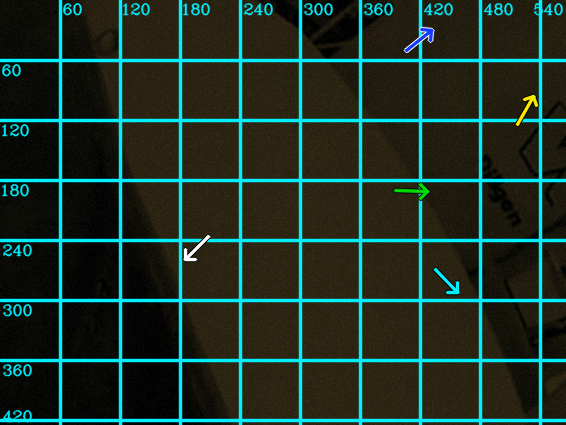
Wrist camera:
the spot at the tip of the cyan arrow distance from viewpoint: 63.5 cm
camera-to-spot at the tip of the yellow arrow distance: 212.0 cm
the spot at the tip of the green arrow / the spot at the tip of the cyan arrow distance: 187.1 cm
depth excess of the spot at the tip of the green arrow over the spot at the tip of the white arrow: 217.4 cm
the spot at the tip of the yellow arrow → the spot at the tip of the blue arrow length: 74.6 cm
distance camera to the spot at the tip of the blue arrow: 244.5 cm
